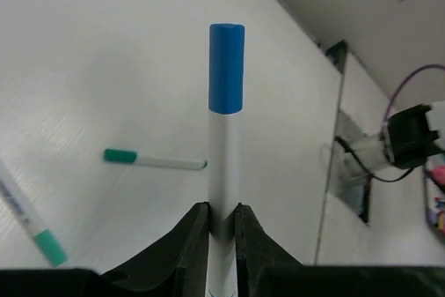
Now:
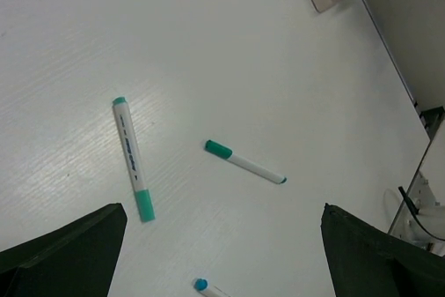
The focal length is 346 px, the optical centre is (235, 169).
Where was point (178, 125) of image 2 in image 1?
[63, 144]
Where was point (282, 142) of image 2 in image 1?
[192, 124]
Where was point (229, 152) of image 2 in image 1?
[134, 154]
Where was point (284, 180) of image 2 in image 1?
[205, 163]
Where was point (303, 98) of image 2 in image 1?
[201, 71]
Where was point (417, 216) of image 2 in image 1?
[352, 152]
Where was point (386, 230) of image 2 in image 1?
[324, 177]
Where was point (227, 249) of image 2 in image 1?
hidden
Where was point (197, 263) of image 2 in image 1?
hidden
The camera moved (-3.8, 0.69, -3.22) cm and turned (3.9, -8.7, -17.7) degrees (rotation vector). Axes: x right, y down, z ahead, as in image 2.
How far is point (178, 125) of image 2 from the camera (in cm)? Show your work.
Same point in image 1: (63, 144)
Lens distortion: small
With the camera's turn undone = (63, 144) rotated by (-3.9, 8.7, 17.7) degrees = (135, 128)
Parallax in x = 135 − 178 = -43 px
Pixels from centre = 135 − 235 = -100 px
Depth = (focal length × move right − pixels from centre × move ahead) ÷ parallax = (346 × (-3.8) − (-100) × (-3.22)) ÷ (-43) = (-1314.8 − 322) ÷ (-43) = -1636.8 ÷ (-43) = 38.1 cm
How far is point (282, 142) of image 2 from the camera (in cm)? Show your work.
Same point in image 1: (192, 124)
Lens distortion: small
With the camera's turn undone = (192, 124) rotated by (-3.9, 8.7, 17.7) degrees = (256, 145)
Parallax in x = 256 − 282 = -26 px
Pixels from centre = 256 − 235 = 21 px
Depth = (focal length × move right − pixels from centre × move ahead) ÷ parallax = (346 × (-3.8) − 21 × (-3.22)) ÷ (-26) = (-1314.8 − (-67.62)) ÷ (-26) = -1247.18 ÷ (-26) = 48.0 cm
